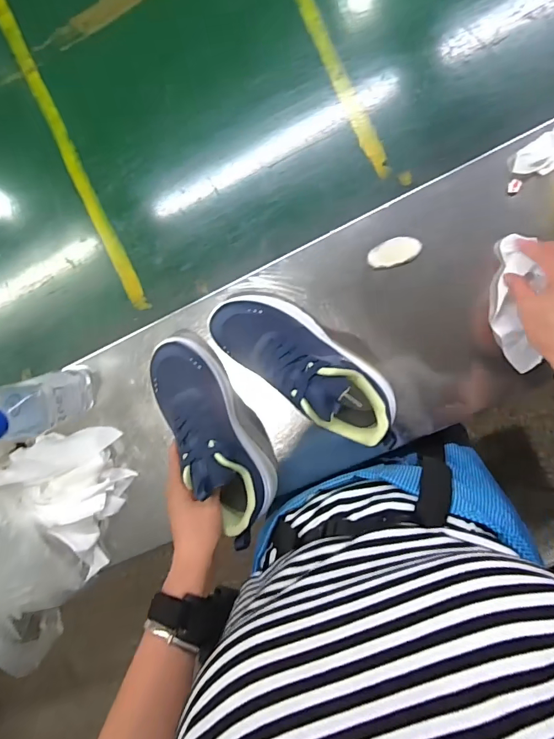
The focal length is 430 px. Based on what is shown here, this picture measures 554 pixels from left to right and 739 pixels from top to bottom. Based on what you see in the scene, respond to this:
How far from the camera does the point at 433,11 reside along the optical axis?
18.69 inches

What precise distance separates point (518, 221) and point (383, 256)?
160 millimetres

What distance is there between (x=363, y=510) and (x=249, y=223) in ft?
1.16

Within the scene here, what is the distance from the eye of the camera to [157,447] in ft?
1.85

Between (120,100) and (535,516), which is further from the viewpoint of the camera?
(535,516)

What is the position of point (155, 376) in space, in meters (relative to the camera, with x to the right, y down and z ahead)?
(-0.143, 0.006, 0.507)

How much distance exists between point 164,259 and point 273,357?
0.716 ft

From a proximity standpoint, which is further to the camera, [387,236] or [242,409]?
[242,409]

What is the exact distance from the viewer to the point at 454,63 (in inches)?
18.93

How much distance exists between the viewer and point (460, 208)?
49.4cm

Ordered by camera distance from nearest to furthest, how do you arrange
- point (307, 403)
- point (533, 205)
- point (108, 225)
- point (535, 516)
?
point (307, 403) → point (533, 205) → point (108, 225) → point (535, 516)

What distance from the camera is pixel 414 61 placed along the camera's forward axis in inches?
19.06

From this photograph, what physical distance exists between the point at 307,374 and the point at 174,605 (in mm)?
239

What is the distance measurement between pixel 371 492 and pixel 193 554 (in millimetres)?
181

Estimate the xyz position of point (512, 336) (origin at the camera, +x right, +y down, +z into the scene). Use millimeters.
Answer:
(265, -39, 493)

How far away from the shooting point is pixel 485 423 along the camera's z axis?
3.935 feet

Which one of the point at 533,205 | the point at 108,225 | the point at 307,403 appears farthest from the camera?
the point at 108,225

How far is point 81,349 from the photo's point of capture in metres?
0.62

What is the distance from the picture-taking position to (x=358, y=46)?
48.6 cm

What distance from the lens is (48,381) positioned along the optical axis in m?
0.48

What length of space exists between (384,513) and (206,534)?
0.562 ft

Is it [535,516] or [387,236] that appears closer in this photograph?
[387,236]

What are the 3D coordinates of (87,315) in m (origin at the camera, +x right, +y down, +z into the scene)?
(-0.270, -0.078, 0.603)
